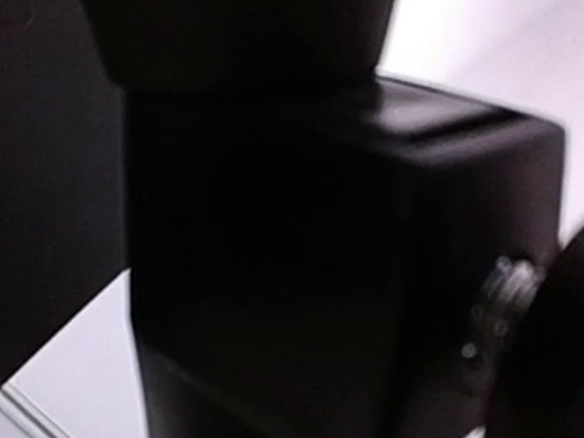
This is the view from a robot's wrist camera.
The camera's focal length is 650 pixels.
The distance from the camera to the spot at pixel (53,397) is 0.69 meters.
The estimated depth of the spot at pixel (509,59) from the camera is 0.32 meters.
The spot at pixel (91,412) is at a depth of 0.67 meters.
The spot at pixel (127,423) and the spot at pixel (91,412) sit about 0.05 meters from each other.
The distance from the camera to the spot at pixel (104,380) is 0.63 meters.
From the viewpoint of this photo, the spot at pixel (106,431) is 0.68 meters away.
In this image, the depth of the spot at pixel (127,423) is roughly 0.66 meters.
